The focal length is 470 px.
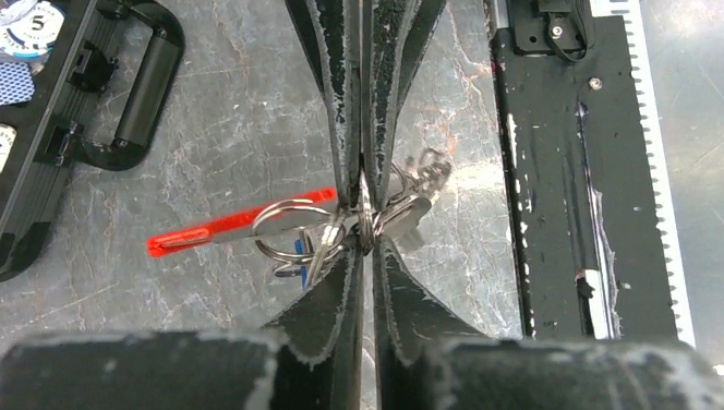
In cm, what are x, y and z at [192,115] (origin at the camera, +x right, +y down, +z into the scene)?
(-14.0, -7.5, 39.1)

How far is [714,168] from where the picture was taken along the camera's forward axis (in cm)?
38.1

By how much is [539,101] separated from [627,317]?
0.187 meters

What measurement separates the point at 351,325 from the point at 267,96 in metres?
0.339

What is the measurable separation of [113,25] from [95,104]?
6.4cm

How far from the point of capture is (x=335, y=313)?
0.088m

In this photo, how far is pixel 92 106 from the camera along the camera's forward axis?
37.2 cm

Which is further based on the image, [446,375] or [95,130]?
[95,130]

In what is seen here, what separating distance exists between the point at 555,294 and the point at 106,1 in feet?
1.341

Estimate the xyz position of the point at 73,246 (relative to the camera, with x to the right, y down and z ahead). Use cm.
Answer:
(-22.8, 3.3, 37.7)

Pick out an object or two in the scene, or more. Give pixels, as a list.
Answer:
- blue tag [300, 248]

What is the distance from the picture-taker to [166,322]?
369 millimetres

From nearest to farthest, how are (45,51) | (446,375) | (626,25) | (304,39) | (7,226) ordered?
1. (446,375)
2. (304,39)
3. (7,226)
4. (45,51)
5. (626,25)

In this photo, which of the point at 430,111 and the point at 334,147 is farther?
the point at 430,111

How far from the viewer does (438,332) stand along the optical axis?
0.078 meters

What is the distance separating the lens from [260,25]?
402 millimetres

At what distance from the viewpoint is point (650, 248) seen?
373 mm

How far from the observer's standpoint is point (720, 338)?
363 millimetres
